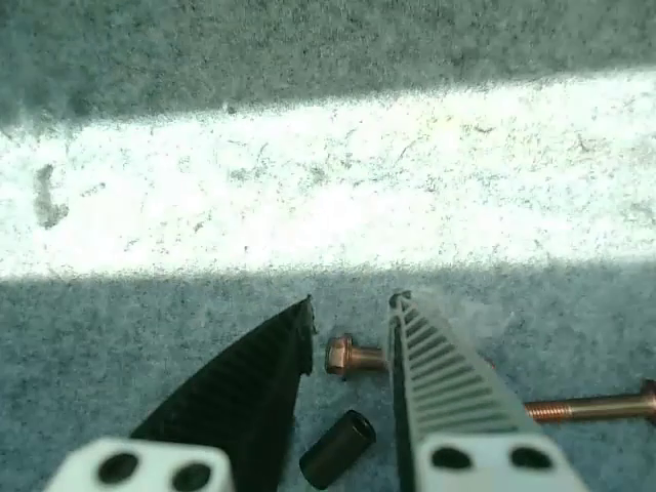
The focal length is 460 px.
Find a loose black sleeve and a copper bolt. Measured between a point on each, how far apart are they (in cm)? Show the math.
Loose black sleeve: at (338, 447), depth ≈ 20.5 cm
Copper bolt: at (351, 355), depth ≈ 20.6 cm
Difference in the image plane ≈ 4.1 cm
Depth difference = 20.6 - 20.5 = 0.1 cm
Total distance = √(difference in the image plane² + depth difference²) = √(4.1² + 0.1²) = 4.1 cm
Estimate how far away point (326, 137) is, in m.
0.195
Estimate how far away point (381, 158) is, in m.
0.196
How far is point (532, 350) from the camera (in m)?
0.208
